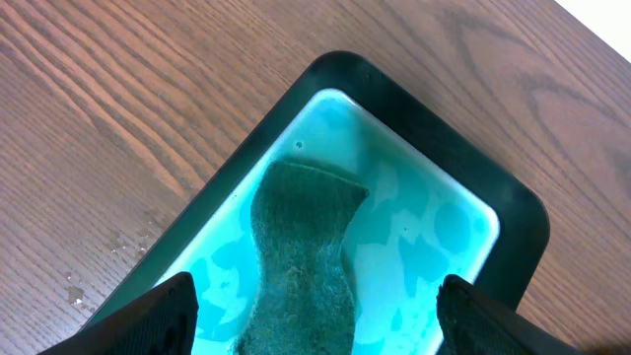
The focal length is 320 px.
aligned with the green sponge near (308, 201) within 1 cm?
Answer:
no
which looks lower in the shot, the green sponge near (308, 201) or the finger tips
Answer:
the finger tips
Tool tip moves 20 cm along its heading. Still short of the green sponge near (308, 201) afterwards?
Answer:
no
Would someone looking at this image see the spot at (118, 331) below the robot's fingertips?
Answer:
yes
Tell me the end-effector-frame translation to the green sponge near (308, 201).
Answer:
0.5 cm to the left; 2.2 cm down; 9.0 cm forward
